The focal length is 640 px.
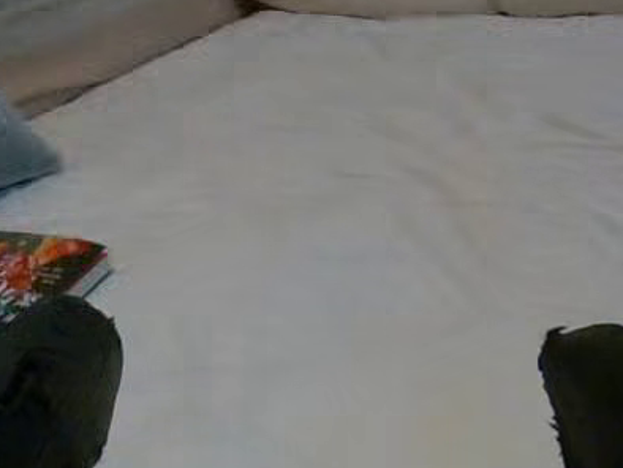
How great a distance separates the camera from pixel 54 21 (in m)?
0.85

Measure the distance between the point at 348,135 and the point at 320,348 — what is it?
34.6 cm

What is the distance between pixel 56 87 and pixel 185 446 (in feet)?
2.12

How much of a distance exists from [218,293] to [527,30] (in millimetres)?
747

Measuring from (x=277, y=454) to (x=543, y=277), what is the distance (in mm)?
231

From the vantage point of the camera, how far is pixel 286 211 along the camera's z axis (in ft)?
1.79

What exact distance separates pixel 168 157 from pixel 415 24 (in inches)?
22.34

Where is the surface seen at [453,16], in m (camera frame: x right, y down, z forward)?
(0.232, -0.357, 1.099)

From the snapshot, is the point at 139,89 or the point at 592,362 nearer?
the point at 592,362

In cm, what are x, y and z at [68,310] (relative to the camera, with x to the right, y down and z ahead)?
(-3.6, 1.1, 9.3)

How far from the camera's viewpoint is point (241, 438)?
0.33m

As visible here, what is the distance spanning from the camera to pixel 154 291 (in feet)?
1.47

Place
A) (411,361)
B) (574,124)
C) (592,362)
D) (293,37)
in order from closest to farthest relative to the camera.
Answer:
(592,362) < (411,361) < (574,124) < (293,37)

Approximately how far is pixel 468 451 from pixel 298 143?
16.54 inches

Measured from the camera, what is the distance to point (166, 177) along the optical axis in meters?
0.61

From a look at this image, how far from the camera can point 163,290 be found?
0.45 m

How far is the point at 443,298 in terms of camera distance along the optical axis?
1.413 ft

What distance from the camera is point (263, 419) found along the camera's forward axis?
342 millimetres

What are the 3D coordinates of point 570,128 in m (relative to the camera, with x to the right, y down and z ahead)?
(0.261, -0.105, 0.671)

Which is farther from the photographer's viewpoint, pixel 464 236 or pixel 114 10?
pixel 114 10

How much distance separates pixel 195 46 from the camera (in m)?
1.03

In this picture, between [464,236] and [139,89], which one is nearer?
[464,236]

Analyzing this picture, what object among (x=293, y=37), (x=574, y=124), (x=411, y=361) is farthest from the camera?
(x=293, y=37)
